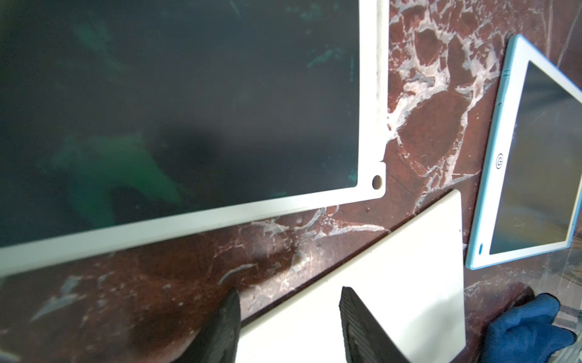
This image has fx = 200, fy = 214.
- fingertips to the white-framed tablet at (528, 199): 11 inches
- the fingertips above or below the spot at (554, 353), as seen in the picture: above
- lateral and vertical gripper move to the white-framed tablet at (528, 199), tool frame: right: 10 inches, down: 1 inch
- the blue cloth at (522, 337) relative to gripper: right: 10 inches, down: 6 inches, forward: 3 inches
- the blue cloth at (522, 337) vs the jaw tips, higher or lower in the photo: lower
